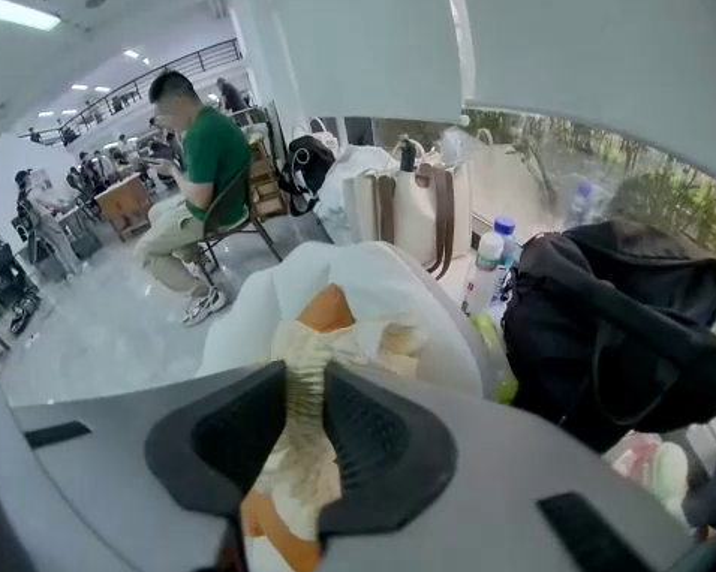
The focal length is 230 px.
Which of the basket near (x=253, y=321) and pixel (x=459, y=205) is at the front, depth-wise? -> pixel (x=459, y=205)
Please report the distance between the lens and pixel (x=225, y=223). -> 97.6 cm
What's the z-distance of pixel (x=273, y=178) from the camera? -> 194.7 cm
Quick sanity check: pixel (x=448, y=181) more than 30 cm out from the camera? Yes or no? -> yes
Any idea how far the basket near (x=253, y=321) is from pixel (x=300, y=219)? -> 133.0 cm
